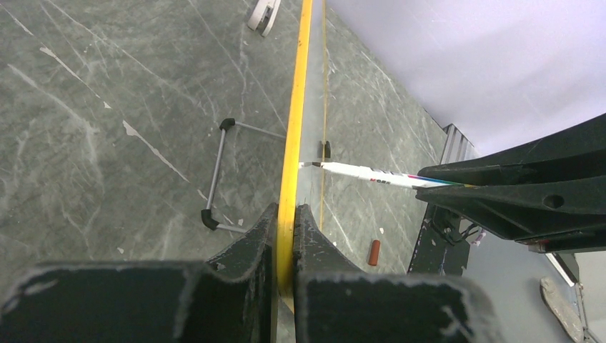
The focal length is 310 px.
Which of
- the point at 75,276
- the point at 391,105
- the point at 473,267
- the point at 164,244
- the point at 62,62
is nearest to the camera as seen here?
the point at 75,276

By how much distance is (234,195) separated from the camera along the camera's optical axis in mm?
383

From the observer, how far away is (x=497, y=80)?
2.398ft

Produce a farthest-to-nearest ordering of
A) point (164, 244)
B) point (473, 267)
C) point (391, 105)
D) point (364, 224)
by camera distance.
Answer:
point (391, 105), point (473, 267), point (364, 224), point (164, 244)

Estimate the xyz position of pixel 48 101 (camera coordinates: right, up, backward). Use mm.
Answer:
(-259, 73, -311)

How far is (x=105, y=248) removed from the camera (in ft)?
0.937

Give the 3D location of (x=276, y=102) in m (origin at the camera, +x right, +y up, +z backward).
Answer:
(-0.042, 0.114, -0.496)

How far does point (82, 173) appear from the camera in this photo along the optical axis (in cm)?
30.1

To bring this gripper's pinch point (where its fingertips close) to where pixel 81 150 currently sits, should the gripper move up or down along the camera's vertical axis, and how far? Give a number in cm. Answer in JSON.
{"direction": "up", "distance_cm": 4.1}

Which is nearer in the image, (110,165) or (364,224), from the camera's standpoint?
(110,165)

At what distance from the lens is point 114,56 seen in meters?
0.374

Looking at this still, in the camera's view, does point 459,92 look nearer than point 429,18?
No

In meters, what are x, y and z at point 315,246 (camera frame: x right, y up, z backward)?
(0.004, -0.021, -0.090)

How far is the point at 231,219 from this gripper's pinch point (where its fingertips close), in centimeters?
23.4

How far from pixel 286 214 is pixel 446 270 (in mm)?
528

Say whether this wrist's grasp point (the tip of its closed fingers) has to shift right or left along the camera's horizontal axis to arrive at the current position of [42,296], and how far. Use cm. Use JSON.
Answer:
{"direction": "left", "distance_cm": 2.0}

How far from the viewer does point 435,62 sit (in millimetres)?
769

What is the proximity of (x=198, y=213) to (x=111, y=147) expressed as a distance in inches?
4.53

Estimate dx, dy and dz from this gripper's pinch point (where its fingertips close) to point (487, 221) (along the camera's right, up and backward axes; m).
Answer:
(0.143, -0.018, -0.078)

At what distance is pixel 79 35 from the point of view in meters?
0.360

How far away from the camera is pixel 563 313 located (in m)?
0.702

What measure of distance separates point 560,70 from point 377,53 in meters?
0.406

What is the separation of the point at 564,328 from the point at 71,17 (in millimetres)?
1066

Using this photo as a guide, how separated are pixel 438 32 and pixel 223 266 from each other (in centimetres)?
82.0

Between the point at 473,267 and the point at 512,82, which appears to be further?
the point at 512,82

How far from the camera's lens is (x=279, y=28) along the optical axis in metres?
0.591

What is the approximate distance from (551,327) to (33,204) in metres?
0.930
